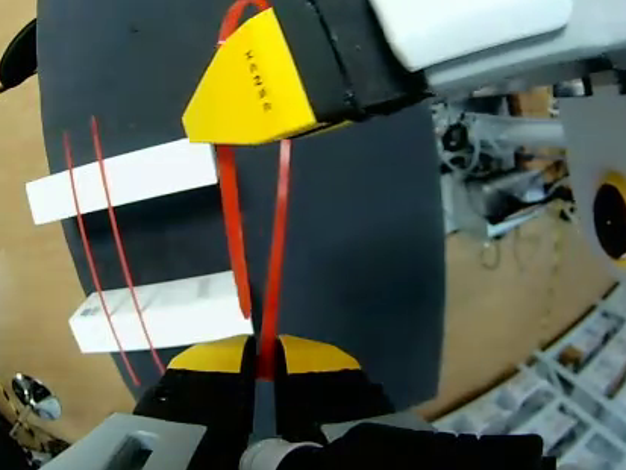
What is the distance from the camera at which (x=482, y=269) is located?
1.716 metres

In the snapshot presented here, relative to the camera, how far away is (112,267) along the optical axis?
0.470 meters

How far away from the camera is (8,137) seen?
3.024ft

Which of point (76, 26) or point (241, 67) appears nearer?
point (241, 67)

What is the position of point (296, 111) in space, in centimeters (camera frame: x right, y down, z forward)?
(-0.3, -2.4, 6.0)

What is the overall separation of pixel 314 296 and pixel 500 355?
2.173 meters

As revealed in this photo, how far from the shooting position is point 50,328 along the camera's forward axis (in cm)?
118.8

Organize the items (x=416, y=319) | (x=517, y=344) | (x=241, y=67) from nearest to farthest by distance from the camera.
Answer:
1. (x=241, y=67)
2. (x=416, y=319)
3. (x=517, y=344)

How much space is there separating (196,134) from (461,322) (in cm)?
202.3

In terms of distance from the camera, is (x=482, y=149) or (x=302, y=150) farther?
(x=482, y=149)

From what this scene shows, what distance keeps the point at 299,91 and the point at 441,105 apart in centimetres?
135.3

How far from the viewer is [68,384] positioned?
4.203 feet

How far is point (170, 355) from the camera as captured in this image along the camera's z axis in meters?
0.540

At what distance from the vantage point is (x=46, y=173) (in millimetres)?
1025

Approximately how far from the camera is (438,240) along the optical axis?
61.0cm

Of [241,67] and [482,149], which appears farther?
[482,149]

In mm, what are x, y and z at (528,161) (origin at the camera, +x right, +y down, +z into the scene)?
(1098, -325, 1323)

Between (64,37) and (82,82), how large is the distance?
10.6 cm

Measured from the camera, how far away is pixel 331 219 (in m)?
0.544

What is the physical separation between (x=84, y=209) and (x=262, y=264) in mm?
297

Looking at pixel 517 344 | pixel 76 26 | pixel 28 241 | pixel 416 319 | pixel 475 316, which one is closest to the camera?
pixel 76 26

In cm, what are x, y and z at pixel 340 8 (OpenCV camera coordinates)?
(0.7, -4.2, 5.0)

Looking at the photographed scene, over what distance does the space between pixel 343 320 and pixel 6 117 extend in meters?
1.632
